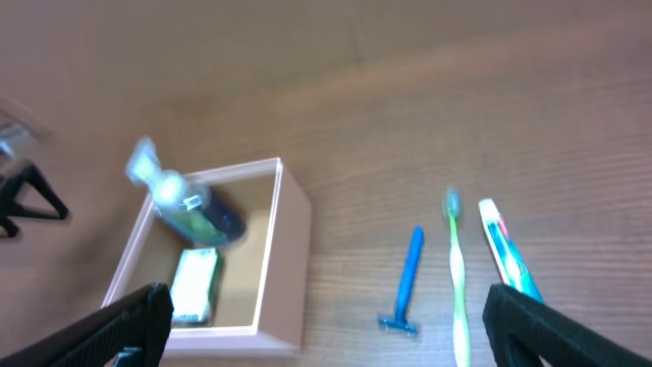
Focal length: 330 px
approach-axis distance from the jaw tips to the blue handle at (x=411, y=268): 21 centimetres
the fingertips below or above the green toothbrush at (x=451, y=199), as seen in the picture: below
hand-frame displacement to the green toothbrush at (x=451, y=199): right: 15 centimetres, down: 10 centimetres and forward: 27 centimetres
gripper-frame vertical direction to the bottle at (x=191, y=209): down
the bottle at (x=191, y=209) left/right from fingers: left: 16 centimetres
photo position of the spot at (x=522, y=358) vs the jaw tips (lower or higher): lower
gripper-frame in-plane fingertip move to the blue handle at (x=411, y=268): right: 9 centimetres and down: 16 centimetres
